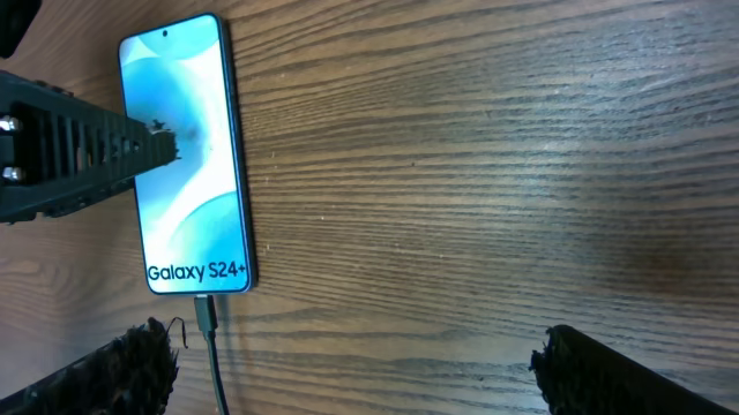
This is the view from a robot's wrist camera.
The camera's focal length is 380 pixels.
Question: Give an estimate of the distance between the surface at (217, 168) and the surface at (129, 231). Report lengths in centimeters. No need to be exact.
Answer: 13

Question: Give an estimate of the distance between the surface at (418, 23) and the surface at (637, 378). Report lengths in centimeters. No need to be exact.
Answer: 14

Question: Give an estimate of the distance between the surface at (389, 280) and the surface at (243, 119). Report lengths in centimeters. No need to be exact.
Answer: 12

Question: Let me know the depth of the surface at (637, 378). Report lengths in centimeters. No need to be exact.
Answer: 7

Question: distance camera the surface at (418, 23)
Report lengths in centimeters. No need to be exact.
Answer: 15

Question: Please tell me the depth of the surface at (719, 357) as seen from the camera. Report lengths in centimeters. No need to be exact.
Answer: 11

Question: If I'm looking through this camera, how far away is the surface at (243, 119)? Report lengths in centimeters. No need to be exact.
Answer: 21

